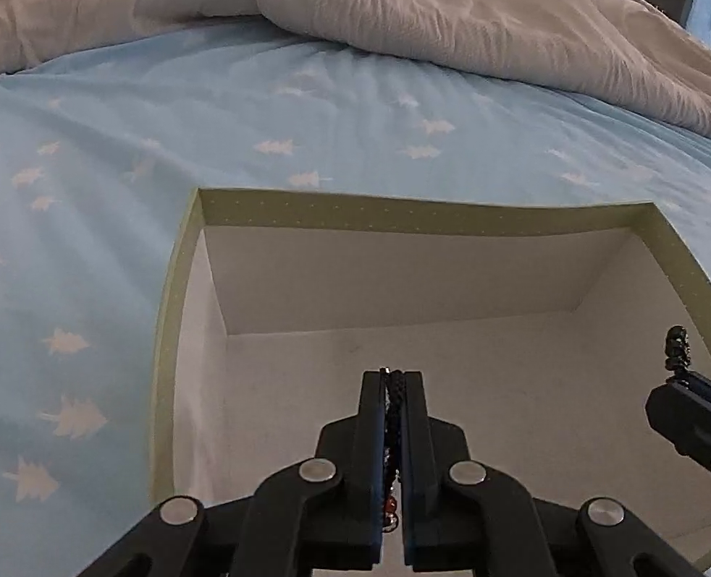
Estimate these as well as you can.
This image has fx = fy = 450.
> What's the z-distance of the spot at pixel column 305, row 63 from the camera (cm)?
49.2
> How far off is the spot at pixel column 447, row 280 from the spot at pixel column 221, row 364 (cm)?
12.8
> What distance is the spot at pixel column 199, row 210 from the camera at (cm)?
17.2
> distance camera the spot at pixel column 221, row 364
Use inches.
8.9
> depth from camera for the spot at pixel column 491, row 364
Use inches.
10.1
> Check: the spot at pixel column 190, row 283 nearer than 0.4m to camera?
Yes.
